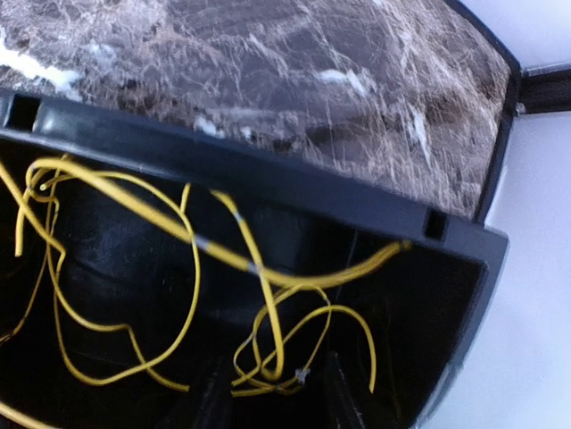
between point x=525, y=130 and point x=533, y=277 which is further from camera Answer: point x=525, y=130
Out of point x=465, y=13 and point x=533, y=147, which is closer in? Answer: point x=465, y=13
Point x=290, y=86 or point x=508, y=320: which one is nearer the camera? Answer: point x=290, y=86
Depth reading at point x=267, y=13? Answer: 5 in
